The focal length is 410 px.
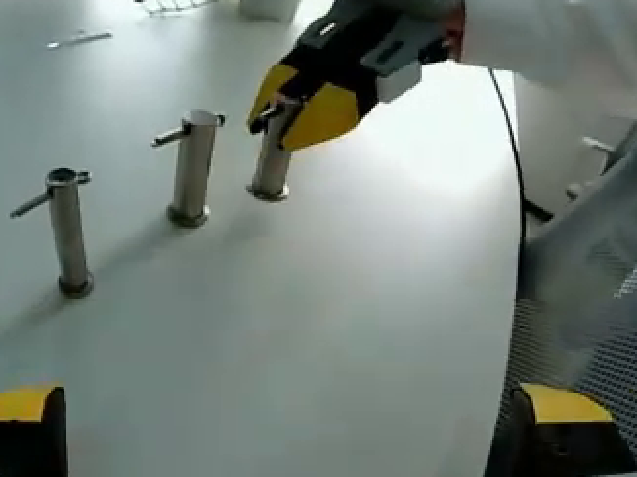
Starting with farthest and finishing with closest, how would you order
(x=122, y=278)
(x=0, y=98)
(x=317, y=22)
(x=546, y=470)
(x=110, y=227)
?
(x=0, y=98), (x=317, y=22), (x=110, y=227), (x=122, y=278), (x=546, y=470)

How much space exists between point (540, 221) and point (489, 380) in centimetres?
239.7

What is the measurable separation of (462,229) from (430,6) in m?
0.17

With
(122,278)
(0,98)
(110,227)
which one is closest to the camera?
(122,278)

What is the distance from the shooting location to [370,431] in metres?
0.17

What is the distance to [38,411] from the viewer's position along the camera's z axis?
0.08 meters

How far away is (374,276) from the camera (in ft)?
0.81

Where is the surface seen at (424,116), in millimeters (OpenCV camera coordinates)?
(146, -162, 529)

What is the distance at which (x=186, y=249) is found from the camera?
0.720 feet

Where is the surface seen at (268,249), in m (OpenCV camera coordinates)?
(-0.029, 0.006, 0.239)

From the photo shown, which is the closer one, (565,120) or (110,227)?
(110,227)

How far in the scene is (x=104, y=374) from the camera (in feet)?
0.49

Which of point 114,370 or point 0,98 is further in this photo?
point 0,98

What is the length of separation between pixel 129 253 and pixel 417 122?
0.41 meters

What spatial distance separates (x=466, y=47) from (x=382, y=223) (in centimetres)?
15.1

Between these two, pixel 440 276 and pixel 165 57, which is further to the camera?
pixel 165 57

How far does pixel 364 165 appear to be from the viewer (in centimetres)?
36.0

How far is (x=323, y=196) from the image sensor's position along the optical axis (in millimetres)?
300

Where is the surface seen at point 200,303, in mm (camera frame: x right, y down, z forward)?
(-57, 32, 194)

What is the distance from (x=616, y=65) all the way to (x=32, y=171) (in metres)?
0.45

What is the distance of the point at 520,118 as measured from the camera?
2.11 metres

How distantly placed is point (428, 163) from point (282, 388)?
0.992ft

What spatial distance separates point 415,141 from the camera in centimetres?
44.1
